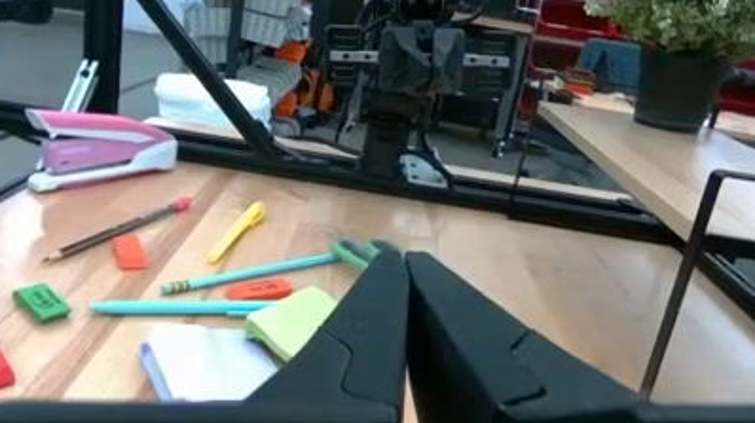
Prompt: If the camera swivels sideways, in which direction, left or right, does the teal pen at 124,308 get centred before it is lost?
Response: Left.

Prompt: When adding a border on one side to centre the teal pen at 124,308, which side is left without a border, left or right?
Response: Right.

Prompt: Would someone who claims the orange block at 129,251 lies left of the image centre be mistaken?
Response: No.

